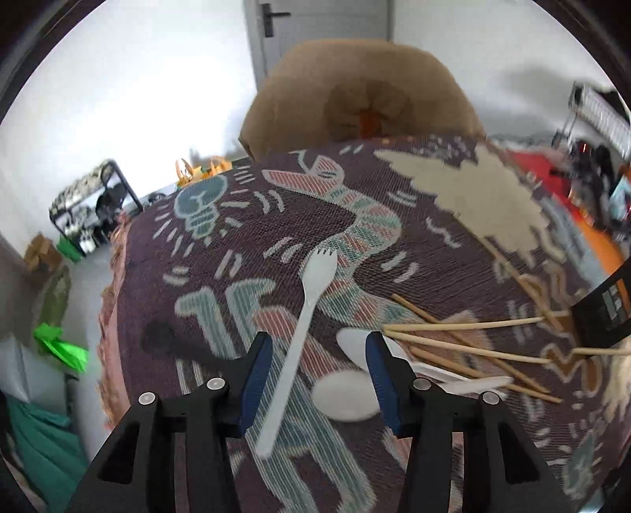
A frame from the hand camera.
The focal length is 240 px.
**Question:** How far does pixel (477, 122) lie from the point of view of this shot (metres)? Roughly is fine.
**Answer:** ~0.40 m

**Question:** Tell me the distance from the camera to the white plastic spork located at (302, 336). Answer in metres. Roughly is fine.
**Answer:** ~0.18 m

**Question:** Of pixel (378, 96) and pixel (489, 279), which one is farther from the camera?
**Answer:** Pixel (378, 96)

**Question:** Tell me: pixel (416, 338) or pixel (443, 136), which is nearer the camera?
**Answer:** Pixel (416, 338)

